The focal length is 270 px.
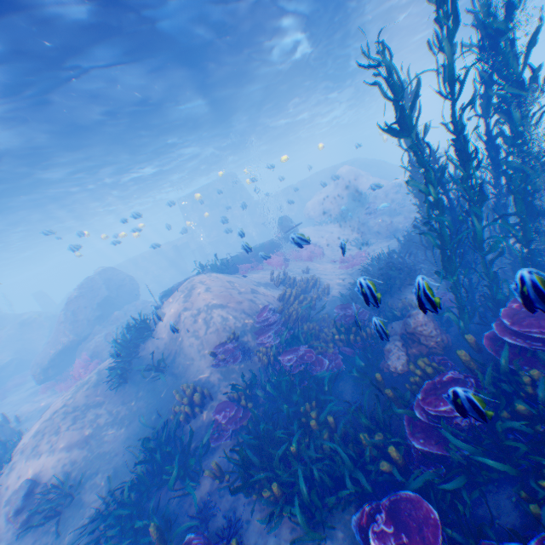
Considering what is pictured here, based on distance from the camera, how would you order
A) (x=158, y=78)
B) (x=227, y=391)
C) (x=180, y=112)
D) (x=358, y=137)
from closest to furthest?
(x=227, y=391)
(x=158, y=78)
(x=180, y=112)
(x=358, y=137)

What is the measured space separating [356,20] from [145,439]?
21175 mm

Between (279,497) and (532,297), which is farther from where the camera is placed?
(279,497)

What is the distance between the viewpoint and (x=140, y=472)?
695 cm

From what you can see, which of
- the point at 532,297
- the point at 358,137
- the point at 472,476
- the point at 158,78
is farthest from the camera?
the point at 358,137

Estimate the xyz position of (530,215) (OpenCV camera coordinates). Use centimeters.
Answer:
(623, -139, 659)

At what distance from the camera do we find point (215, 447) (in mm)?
7695

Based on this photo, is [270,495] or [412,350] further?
[412,350]

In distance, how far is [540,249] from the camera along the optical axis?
6898 millimetres

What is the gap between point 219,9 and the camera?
9.95 metres

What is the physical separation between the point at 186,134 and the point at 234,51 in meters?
9.23

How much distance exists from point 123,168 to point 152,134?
608cm

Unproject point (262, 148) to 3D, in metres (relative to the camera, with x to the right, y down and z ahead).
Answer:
(-1.37, -17.28, 38.00)

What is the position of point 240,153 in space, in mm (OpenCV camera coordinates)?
(-4146, -15421, 35375)

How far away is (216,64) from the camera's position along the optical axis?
13.3 meters

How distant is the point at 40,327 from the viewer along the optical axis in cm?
2666

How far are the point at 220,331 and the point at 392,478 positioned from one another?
275 inches

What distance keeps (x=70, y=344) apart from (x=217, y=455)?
16321 mm

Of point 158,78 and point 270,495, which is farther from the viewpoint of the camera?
point 158,78

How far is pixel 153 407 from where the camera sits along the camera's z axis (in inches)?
367

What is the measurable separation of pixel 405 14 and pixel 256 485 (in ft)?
79.0

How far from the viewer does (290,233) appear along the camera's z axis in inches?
792

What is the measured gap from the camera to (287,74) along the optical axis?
1770cm
